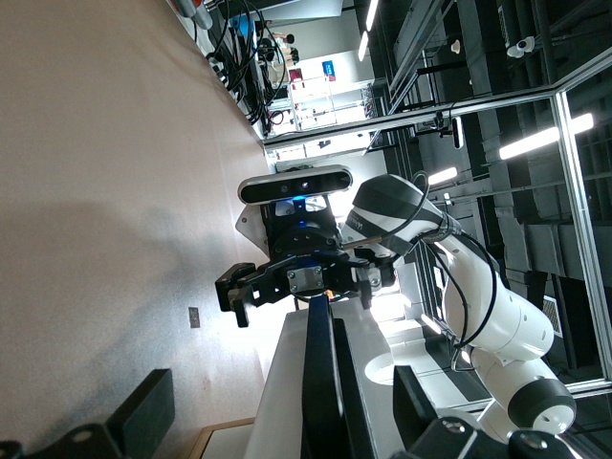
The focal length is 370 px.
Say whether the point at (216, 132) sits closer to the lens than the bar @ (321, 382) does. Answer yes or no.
No

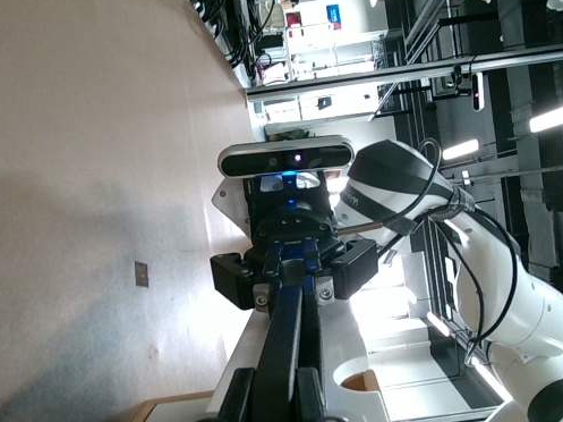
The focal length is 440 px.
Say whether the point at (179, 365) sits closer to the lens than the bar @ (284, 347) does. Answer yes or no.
No

